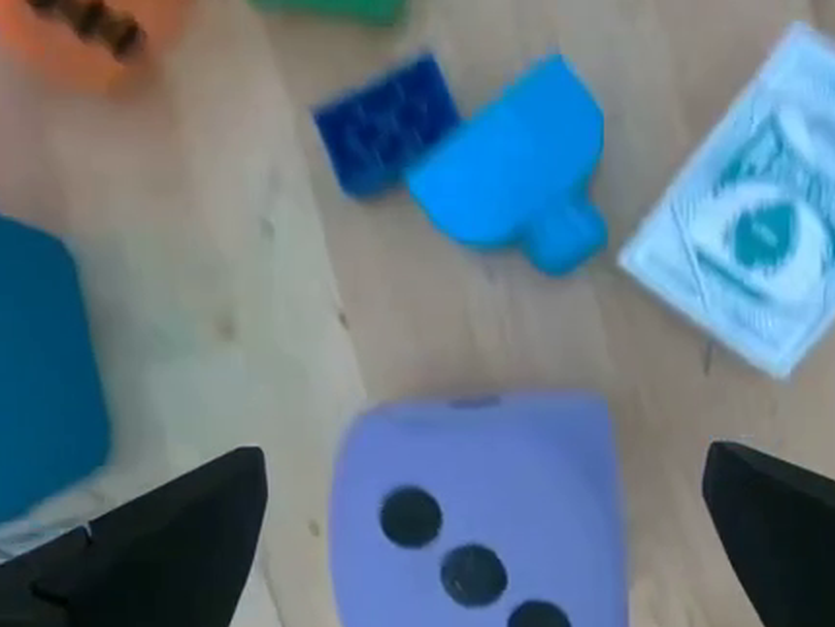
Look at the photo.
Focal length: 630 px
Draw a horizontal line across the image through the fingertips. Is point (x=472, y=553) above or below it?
Below.
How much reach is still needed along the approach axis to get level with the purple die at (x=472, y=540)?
About 3.8 cm.
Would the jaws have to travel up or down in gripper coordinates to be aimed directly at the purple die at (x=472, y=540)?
Down.
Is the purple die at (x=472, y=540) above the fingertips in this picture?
No.
